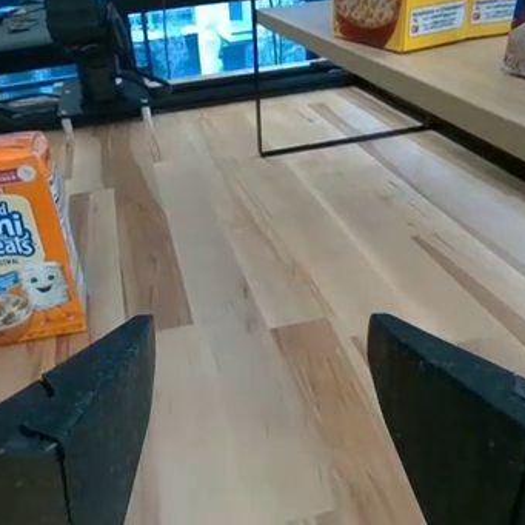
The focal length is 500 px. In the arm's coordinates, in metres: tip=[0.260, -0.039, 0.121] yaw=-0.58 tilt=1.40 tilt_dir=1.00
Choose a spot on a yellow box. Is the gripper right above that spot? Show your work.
Yellow box: at (493, 0)
Going straight down, the gripper lands: below the image
Offset right in the image ~ 0.143 m
Offset up in the image ~ 0.219 m
Image right, in the arm's axes = (cos(yaw), sin(yaw)) = (cos(-0.58), sin(-0.58)) = (0.836, -0.548)
Image up, in the arm's axes = (-sin(yaw), cos(yaw)) = (0.548, 0.836)
Move = offset right * image right + offset up * image up = 0.143 * (0.836, -0.548) + 0.219 * (0.548, 0.836) = (0.240, 0.105) m
Target = tip + move = (0.260, -0.039) + (0.240, 0.105) = (0.500, 0.066) m
Distance to move = sqrt(0.240**2 + 0.105**2) = 0.262 m
Lined up (within 0.02 m)? 0.262 >= 0.02, so no
